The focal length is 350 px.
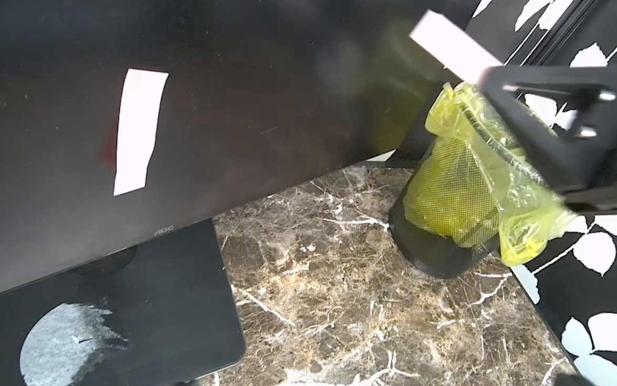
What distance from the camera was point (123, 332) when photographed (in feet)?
1.346

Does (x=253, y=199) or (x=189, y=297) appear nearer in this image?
(x=253, y=199)

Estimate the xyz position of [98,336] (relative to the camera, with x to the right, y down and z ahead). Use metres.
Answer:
(-0.208, 0.136, 0.402)

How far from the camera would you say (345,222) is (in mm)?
633

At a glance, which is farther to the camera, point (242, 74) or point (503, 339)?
point (503, 339)

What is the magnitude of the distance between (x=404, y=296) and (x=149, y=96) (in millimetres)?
484

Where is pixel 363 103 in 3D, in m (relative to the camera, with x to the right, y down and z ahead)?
(0.056, -0.082, 0.341)

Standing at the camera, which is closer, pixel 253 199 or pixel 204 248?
pixel 253 199

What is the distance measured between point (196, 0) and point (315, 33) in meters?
0.084

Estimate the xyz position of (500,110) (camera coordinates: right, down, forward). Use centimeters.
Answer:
(10.9, -4.4, 18.4)

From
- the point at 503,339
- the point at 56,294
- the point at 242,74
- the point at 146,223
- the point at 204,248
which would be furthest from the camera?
the point at 503,339

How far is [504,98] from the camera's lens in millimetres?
181

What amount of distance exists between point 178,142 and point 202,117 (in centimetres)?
2.2

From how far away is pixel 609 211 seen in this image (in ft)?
0.559

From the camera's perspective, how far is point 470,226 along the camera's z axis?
0.545 m

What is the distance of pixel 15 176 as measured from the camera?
209 millimetres

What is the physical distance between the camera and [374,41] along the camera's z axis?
28.8 centimetres

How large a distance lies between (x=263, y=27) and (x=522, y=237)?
0.460 m

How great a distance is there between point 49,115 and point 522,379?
2.232ft

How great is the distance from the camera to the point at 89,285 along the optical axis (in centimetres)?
43.1

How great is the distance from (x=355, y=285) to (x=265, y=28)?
0.416m

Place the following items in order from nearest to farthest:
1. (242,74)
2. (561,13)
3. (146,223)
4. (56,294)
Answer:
(242,74), (146,223), (56,294), (561,13)

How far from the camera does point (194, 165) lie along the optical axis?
27.2cm
